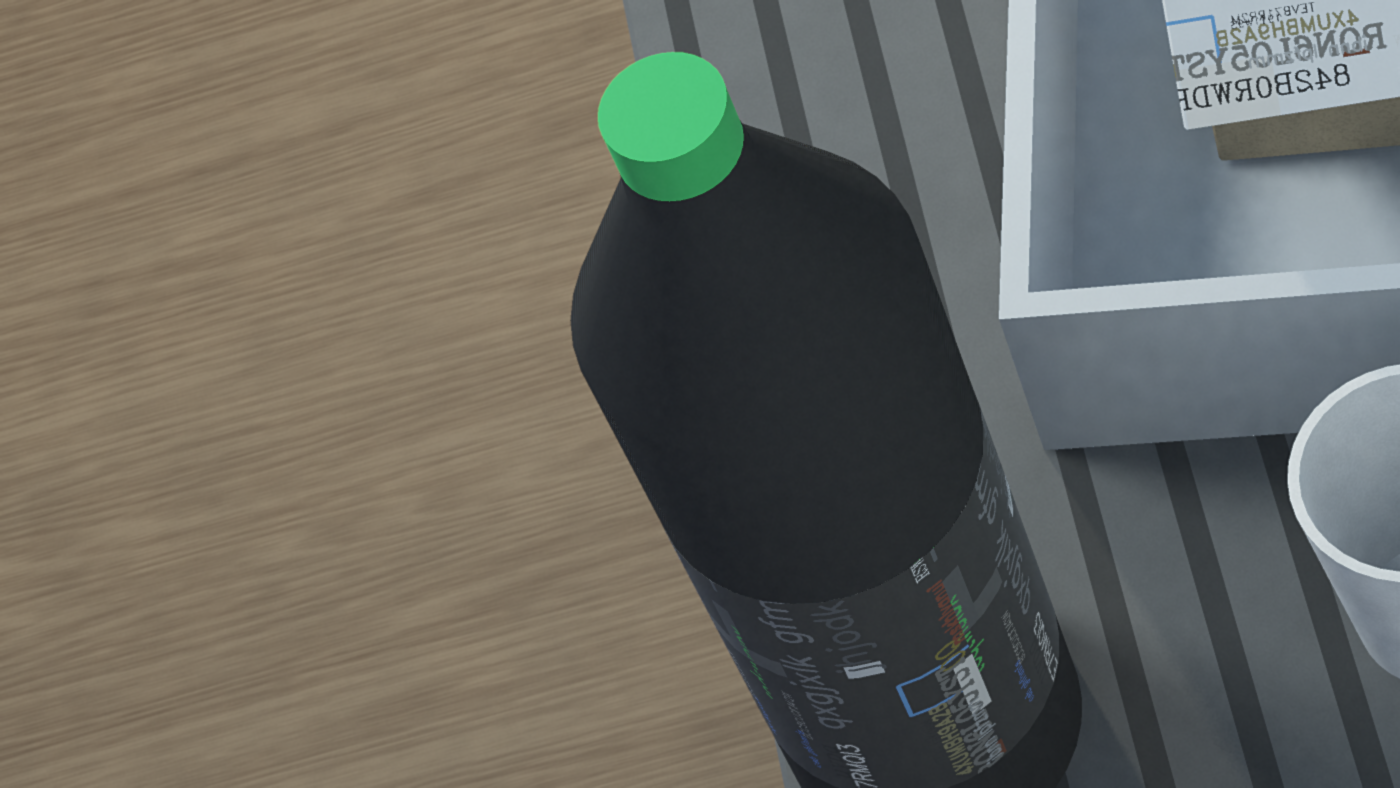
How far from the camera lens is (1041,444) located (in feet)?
3.725

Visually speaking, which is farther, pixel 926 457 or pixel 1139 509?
pixel 1139 509

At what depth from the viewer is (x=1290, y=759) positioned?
1.061 metres

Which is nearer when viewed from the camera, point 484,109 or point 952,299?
point 952,299

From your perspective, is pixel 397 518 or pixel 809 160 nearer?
pixel 809 160

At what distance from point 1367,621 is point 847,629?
0.538 ft

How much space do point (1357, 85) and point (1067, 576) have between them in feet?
0.575

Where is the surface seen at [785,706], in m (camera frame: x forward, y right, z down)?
(1.011, 0.023, 0.084)

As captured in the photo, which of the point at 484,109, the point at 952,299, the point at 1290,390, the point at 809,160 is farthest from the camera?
the point at 484,109

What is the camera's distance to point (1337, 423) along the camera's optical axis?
40.47 inches

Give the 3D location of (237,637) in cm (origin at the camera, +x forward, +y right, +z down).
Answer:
(190.3, -23.5, 12.4)

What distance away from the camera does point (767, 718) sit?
104.1 centimetres

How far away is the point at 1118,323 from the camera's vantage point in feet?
3.511

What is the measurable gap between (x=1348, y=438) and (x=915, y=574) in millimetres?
156

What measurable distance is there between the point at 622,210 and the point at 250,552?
109.1 cm

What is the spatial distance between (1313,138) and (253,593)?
34.98 inches

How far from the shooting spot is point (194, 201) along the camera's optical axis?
2.060 metres

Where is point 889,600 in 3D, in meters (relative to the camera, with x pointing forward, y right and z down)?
(0.951, 0.048, 0.053)

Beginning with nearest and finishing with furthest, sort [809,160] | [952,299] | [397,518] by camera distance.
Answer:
[809,160] → [952,299] → [397,518]

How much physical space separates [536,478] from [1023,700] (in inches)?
35.27

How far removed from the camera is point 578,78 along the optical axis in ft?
6.683

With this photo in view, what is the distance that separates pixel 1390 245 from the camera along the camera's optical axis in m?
1.137

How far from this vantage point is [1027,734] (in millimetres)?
1042
